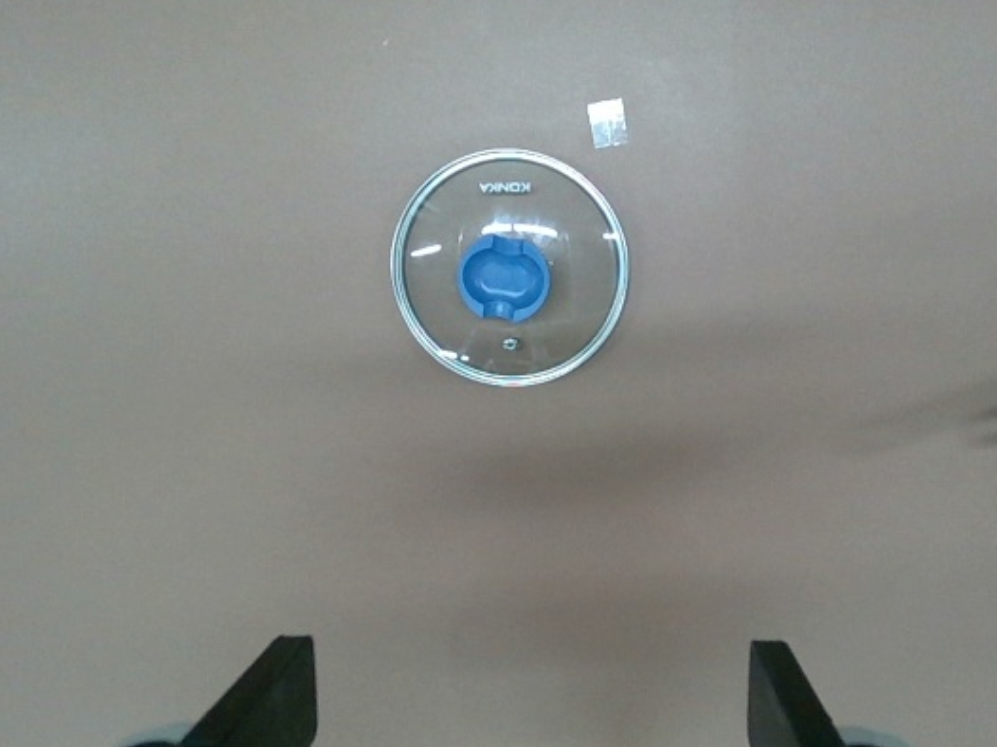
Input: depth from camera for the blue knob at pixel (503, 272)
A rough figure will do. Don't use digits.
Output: Four hundred ninety-one millimetres.
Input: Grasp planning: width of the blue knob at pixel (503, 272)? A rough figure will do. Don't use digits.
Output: Sixty millimetres.
